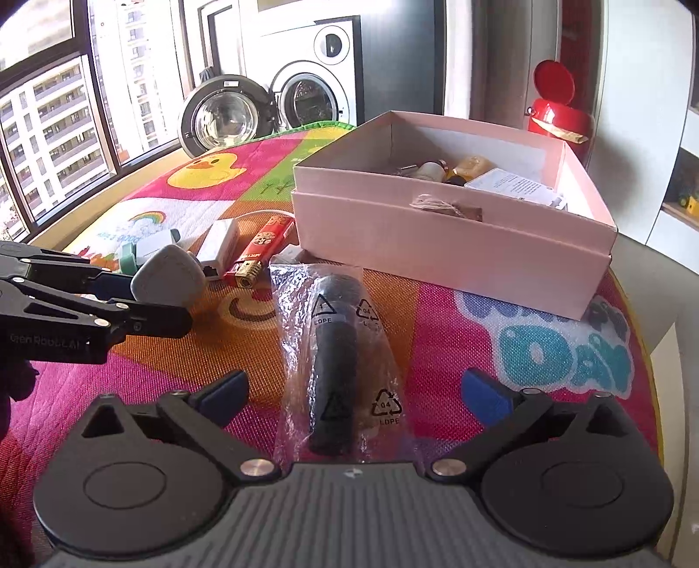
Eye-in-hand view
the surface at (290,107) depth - 56.9 in.
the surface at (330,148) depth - 8.9 in.
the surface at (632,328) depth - 6.9 in.
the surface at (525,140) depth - 10.9 in.
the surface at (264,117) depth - 56.8 in.
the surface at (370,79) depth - 43.6 in.
